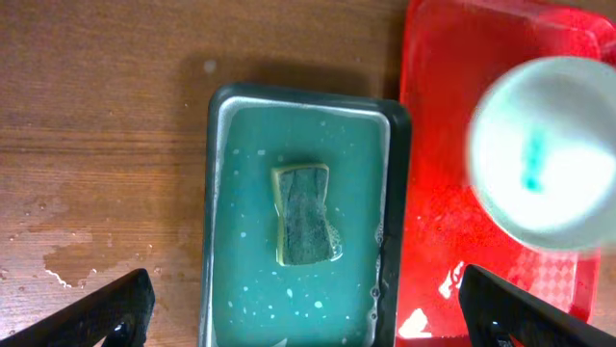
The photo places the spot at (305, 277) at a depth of 32.0 centimeters.
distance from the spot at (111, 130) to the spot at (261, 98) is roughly 13.7 centimeters
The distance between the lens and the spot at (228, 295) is 30.2 centimeters.
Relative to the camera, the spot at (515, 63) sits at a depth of 37.6 centimeters.
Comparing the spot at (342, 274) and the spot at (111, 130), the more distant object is the spot at (342, 274).
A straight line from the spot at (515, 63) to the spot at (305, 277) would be 35.4 centimeters long.
